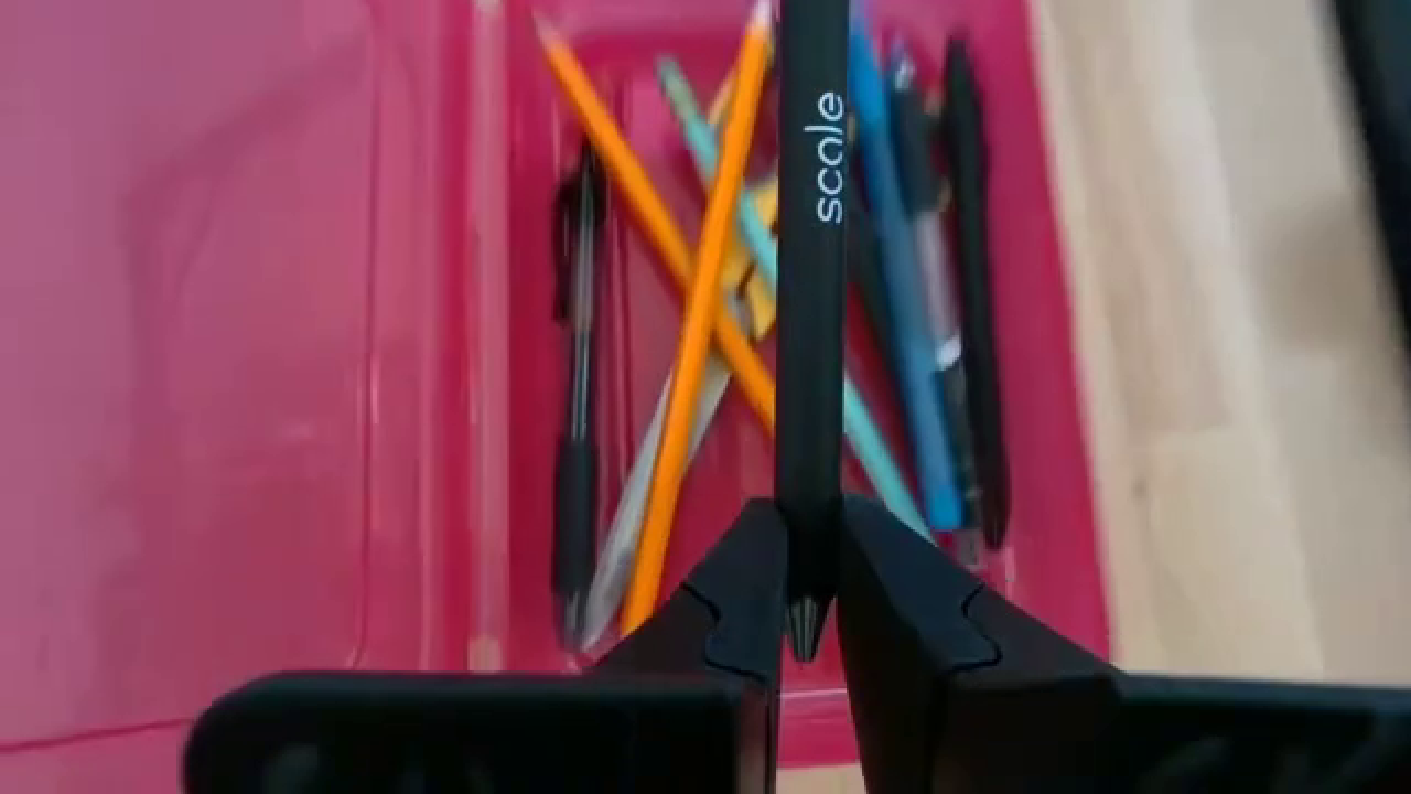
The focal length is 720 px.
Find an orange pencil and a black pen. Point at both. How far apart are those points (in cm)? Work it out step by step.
Orange pencil: at (702, 301), depth ≈ 19.1 cm
Black pen: at (580, 195), depth ≈ 20.4 cm
Difference across the image ≈ 4.8 cm
Depth difference = 20.4 − 19.1 = 1.3 cm
Straight-line distance = √(difference across the image² + depth difference²) = √(4.8² + 1.3²) = 5.0 cm
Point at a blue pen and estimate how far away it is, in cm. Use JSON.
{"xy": [885, 475], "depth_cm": 19.1}
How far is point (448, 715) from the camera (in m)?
0.035
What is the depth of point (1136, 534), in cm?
20.7
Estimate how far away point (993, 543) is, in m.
0.184
